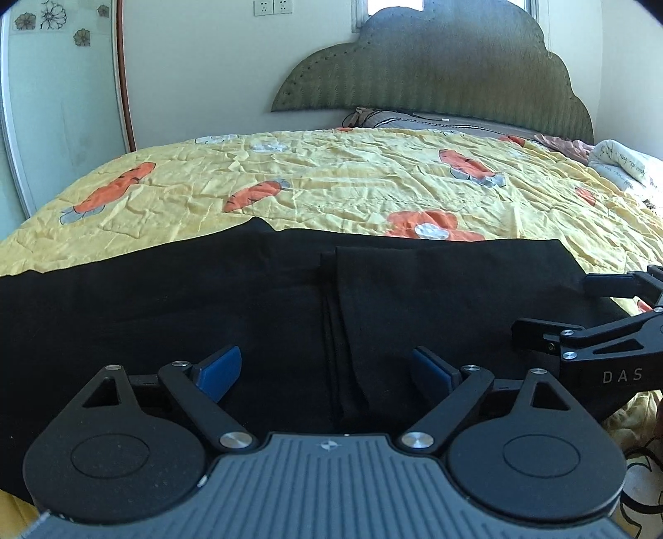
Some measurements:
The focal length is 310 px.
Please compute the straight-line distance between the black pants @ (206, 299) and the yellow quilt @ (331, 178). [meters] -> Roughly 0.26 m in a straight line.
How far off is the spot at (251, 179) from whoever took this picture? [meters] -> 0.39 m or so.
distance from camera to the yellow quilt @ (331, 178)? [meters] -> About 0.39 m.
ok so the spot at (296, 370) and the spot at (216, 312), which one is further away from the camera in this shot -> The spot at (216, 312) is farther.
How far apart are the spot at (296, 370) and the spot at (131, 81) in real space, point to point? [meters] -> ~1.65 m
